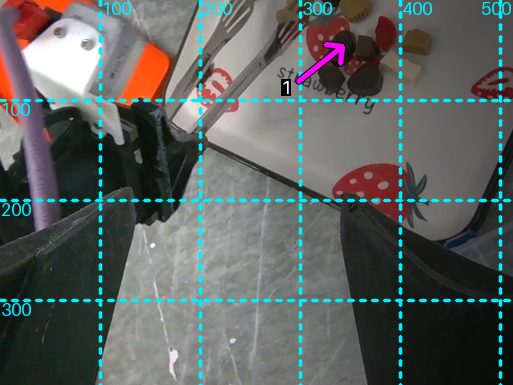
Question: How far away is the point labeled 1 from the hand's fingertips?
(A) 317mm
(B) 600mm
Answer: (A) 317mm

